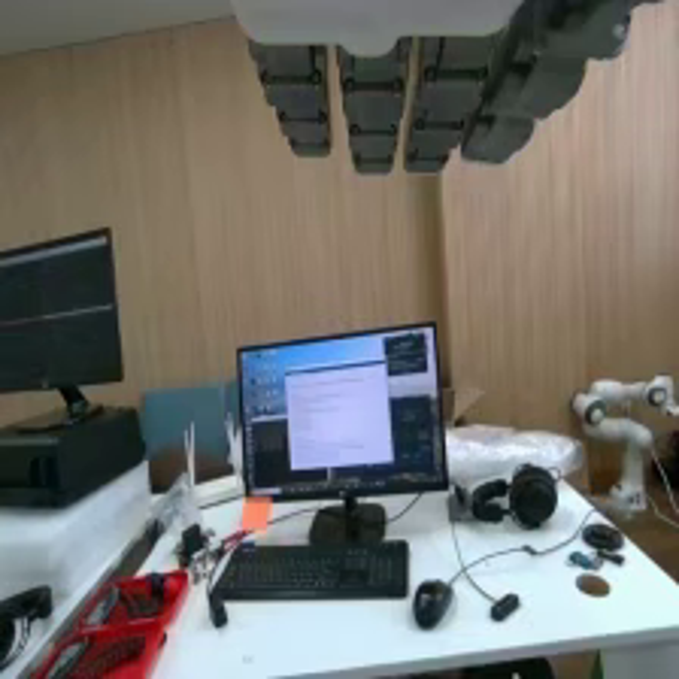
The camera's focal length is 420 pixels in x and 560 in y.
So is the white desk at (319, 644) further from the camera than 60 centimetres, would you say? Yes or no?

Yes

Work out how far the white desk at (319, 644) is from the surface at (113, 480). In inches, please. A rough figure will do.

Measured point to point, the white desk at (319, 644) and the surface at (113, 480) are 30 inches apart.

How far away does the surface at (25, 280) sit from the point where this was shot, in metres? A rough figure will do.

In camera coordinates, the surface at (25, 280) has a depth of 1.21 metres.

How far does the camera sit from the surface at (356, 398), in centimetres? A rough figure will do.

The surface at (356, 398) sits 109 centimetres from the camera.

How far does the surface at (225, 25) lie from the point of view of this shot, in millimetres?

The distance from the camera to the surface at (225, 25) is 2742 millimetres.

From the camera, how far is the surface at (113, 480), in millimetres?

The distance between the lens and the surface at (113, 480) is 1196 millimetres.

